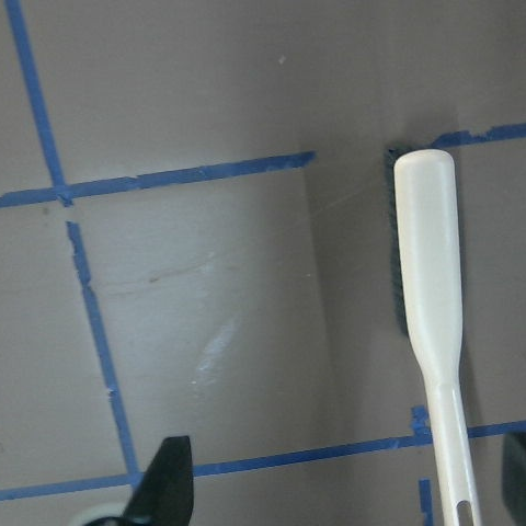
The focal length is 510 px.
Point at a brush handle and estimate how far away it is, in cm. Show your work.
Position in the image: (424, 174)
Opposite edges: (411, 340), (461, 337)
Span in the image = sqrt((461 - 411)**2 + (340 - 337)**2) = 50 px
True span ~ 3.7 cm
Depth = focal length * true span / span in the image = 510 * 3.7 / 50 = 37.7 cm
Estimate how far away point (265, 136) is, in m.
0.383
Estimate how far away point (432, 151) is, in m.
0.354
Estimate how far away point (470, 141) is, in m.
0.383
